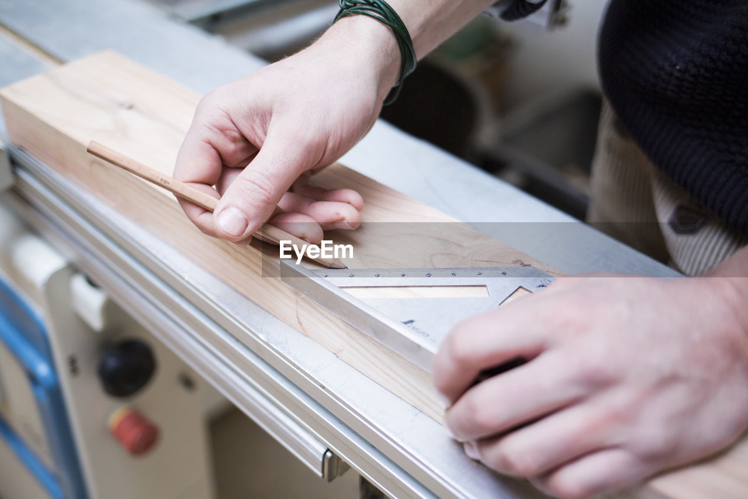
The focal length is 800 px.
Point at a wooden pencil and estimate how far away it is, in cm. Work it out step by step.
Pixel: (194, 195)
Endpoints: (88, 145), (344, 267)
Span in the image = sqrt((344 - 88)^2 + (267 - 145)^2) = 284 px
Physical span: about 16.5 cm
Depth = focal length * physical span / span in the image = 800 * 16.5 / 284 = 46.5 cm
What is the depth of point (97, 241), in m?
0.57
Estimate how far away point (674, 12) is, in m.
0.52
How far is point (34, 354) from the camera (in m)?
0.66
